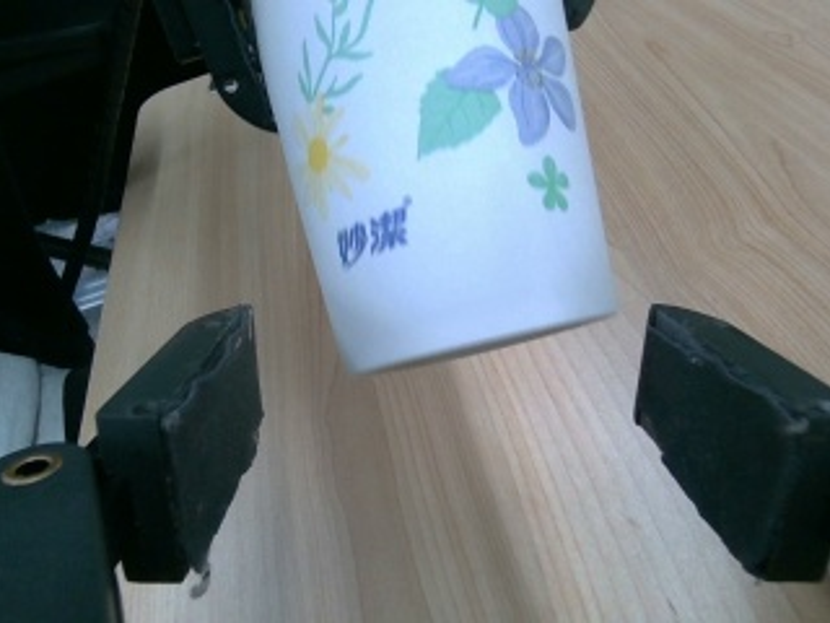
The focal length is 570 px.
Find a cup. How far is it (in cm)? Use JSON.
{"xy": [439, 183], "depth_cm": 8.8}
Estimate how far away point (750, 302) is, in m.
0.219
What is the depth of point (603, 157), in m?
0.290
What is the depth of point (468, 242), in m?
0.088
